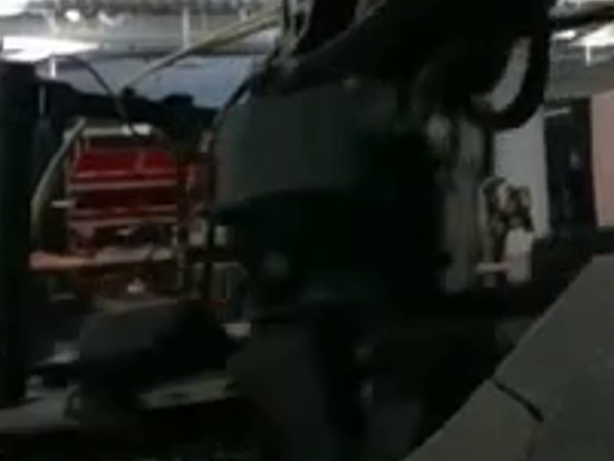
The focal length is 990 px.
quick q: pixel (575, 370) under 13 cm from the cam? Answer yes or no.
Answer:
Yes
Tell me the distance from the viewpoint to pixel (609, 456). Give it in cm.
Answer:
Estimated at 6.2 cm.
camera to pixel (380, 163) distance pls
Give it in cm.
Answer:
It's roughly 28.9 cm from the lens.
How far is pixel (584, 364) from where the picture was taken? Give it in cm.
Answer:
Looks like 7.6 cm.
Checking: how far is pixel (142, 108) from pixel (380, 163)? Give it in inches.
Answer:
Looks like 41.4 in.
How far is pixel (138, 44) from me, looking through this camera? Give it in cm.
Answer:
It's about 551.2 cm away.
